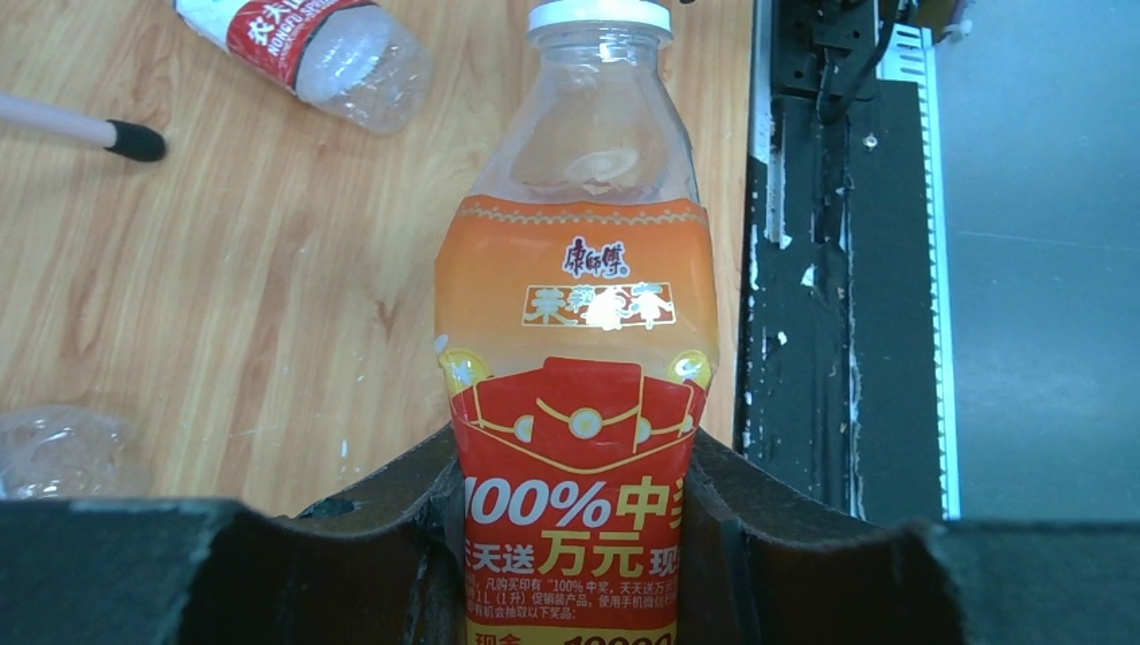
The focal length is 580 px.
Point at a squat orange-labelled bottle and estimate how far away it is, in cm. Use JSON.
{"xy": [576, 296], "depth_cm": 9.1}
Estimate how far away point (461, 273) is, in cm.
9.5
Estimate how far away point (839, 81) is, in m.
0.386
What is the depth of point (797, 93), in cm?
38.7
